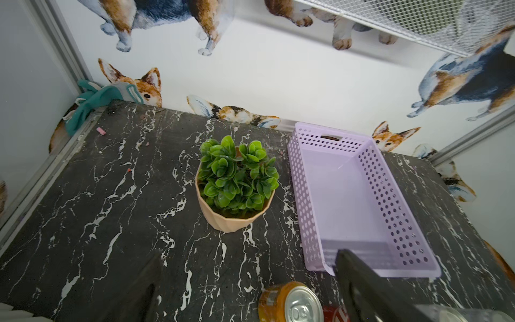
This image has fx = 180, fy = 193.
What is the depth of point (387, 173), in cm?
47.1
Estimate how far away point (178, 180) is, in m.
0.41
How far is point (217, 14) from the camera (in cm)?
37.3
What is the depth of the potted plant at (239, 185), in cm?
29.2
